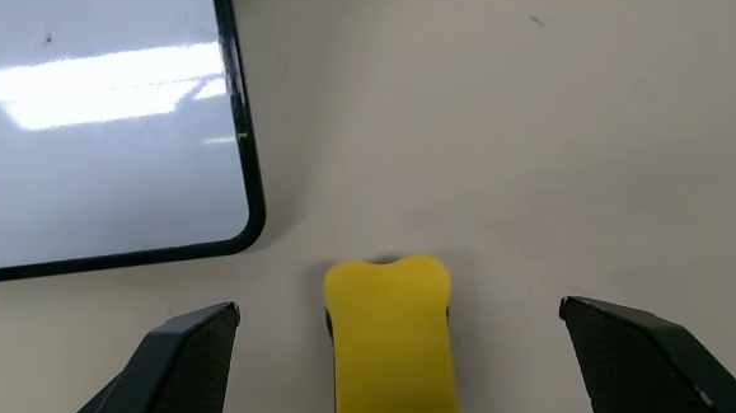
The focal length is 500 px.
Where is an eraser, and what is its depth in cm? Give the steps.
Location: (398, 395)
Opposite edges: (334, 392), (455, 384)
Span in the image = √((455 − 334)² + (392 − 384)²) = 121 px
True span ≈ 3.2 cm
Depth = focal length × true span ÷ span in the image = 500 × 3.2 ÷ 121 = 13.2 cm
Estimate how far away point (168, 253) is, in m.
0.163
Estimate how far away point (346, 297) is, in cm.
14.7
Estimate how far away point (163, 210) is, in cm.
16.0
